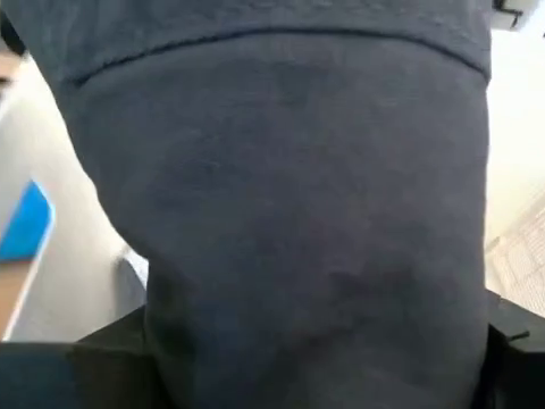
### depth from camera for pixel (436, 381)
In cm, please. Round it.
Looks like 6cm.

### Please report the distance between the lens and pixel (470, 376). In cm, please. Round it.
Roughly 6cm from the viewpoint.

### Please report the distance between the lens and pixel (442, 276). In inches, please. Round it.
It's roughly 2in from the lens.

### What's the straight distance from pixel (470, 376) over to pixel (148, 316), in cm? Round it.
About 6cm apart.

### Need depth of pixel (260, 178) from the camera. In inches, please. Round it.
The camera is 2in from pixel (260, 178).

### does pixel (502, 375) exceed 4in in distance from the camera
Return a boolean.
false

